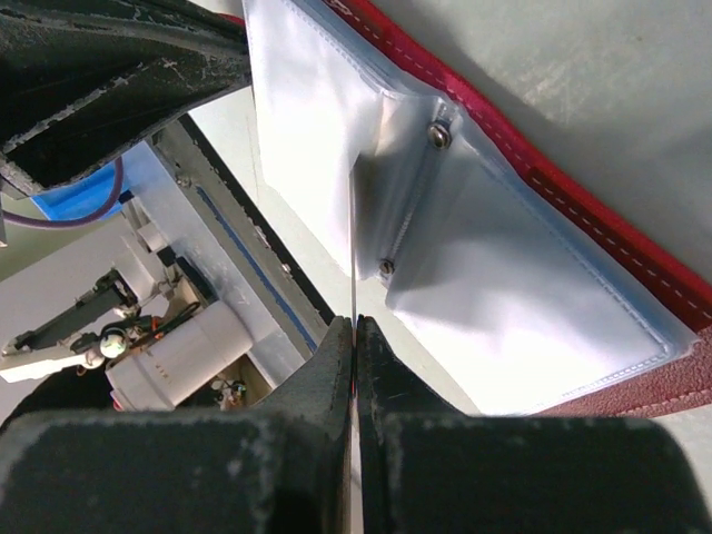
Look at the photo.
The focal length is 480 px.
please estimate depth for the card at (354, 256)
Give it in cm. Number only. 17.3
I want the one farther from the camera, the point at (40, 189) or the point at (352, 334). point at (40, 189)
Do you think the point at (104, 36) or the point at (553, 109) is closer to the camera? point at (553, 109)
So how far away from us is the point at (356, 80) in this picture (cm)? Number only. 11.4
Say the depth of the point at (709, 314). Give it in cm. Number only. 8.6
